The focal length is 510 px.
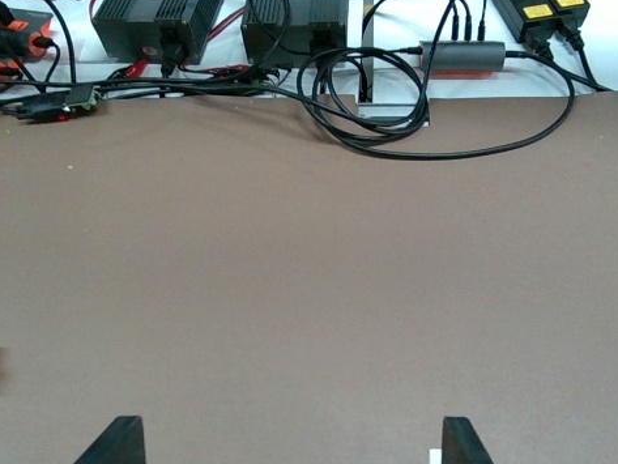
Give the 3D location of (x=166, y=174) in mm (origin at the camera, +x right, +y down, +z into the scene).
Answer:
(-148, -59, 540)

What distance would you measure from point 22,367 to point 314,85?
1.291 feet

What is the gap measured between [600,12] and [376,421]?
23.58 inches

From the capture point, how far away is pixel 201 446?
1.254 ft

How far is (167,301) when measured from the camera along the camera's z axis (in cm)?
45.7

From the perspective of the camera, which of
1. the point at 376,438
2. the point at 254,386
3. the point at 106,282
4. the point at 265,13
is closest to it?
the point at 376,438

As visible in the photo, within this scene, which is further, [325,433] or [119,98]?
[119,98]

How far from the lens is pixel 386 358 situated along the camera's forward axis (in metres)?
0.407

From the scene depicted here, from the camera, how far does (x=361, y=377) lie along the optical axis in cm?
40.0

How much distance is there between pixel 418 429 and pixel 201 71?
1.538ft

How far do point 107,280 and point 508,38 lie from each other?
0.539 m

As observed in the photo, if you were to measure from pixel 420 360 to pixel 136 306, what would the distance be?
25.2cm

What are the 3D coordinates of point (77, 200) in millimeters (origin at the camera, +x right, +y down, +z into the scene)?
(-236, -31, 532)

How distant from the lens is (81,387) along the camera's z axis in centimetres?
41.8

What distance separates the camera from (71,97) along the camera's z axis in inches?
23.41

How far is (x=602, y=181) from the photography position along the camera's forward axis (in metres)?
0.486

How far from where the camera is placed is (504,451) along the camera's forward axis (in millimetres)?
358

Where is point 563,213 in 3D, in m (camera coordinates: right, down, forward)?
(0.243, -0.017, 0.470)

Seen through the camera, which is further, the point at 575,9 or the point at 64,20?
the point at 64,20

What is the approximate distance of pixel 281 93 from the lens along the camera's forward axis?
56.3 centimetres

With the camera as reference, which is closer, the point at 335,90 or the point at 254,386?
the point at 254,386

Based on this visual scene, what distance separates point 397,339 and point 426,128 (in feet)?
0.796

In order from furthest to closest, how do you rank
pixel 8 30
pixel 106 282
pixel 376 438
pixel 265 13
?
1. pixel 8 30
2. pixel 265 13
3. pixel 106 282
4. pixel 376 438
